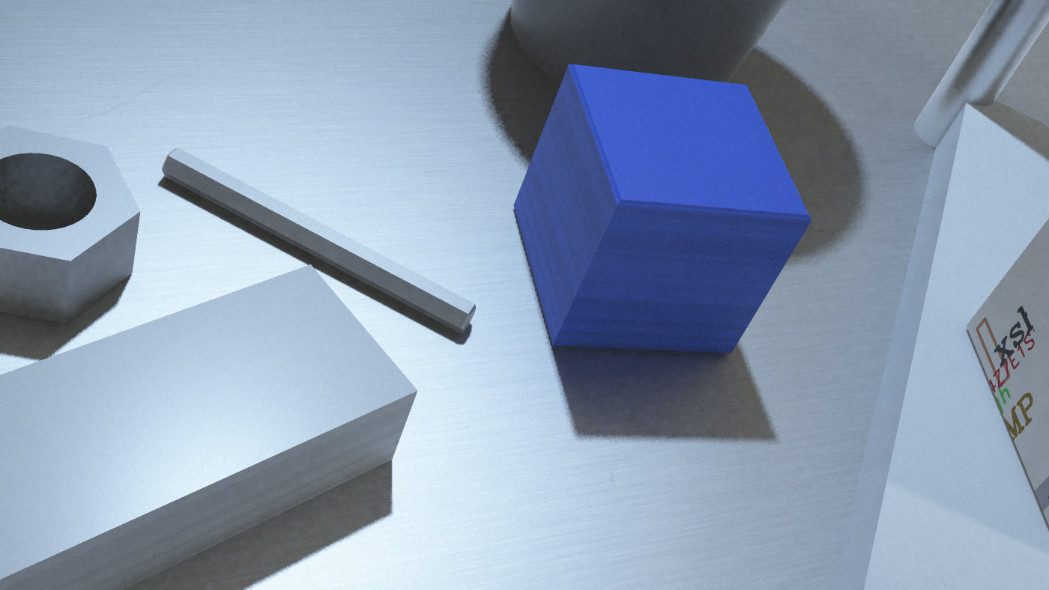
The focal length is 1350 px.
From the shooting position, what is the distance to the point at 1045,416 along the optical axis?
0.883 feet

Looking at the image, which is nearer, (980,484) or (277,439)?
(277,439)

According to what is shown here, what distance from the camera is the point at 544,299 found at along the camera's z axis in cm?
28.9

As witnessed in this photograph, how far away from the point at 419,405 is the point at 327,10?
0.127 metres

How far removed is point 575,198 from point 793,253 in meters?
0.078

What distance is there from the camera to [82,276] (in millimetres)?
246

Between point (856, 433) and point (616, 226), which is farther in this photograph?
point (856, 433)

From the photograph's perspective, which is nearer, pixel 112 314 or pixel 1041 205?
pixel 112 314

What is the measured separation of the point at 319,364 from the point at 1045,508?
144mm

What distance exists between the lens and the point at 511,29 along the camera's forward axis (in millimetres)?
361

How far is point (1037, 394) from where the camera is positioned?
27.3 cm

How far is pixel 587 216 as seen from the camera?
26.8 centimetres

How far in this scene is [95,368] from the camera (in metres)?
0.221

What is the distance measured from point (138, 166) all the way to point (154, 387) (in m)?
0.079

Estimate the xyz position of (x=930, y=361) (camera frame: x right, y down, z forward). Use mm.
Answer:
(87, 14, 289)

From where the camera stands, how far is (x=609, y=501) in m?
0.259

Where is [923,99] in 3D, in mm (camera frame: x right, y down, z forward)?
(118, -58, 399)
